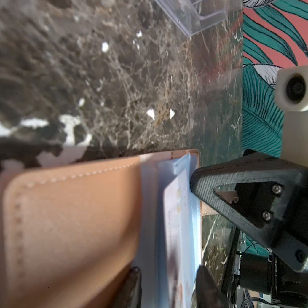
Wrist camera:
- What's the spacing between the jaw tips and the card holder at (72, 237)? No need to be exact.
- Approx. 2 inches
